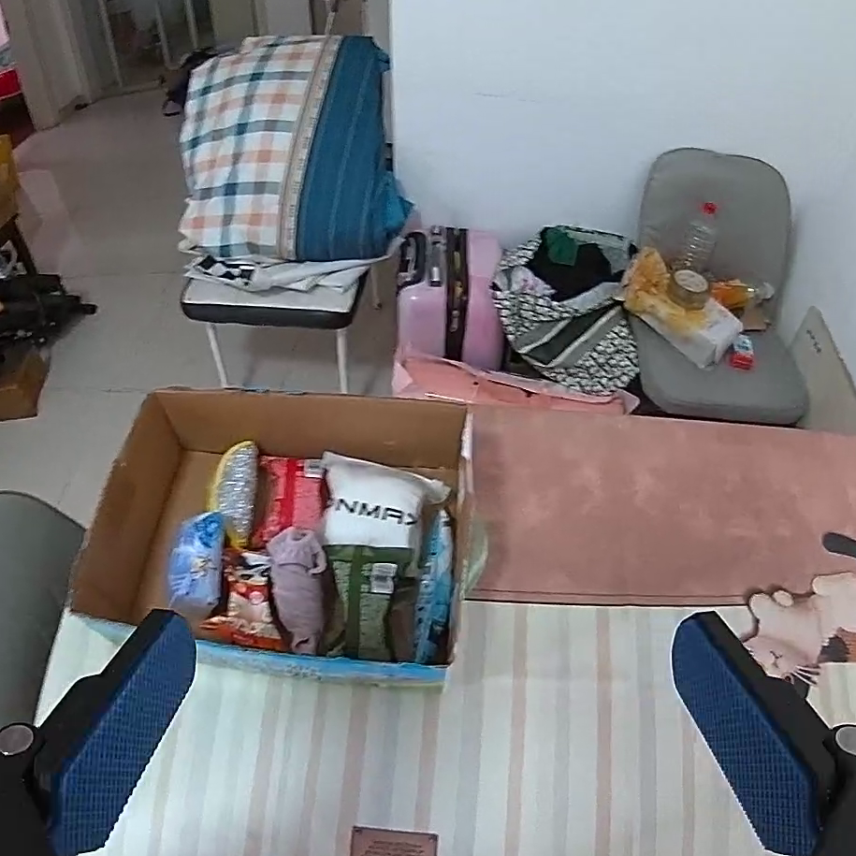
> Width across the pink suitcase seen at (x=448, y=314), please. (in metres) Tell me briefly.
About 0.200 m, judging by the image.
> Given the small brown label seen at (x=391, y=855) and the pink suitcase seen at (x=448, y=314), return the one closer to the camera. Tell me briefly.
The small brown label is the nearer one.
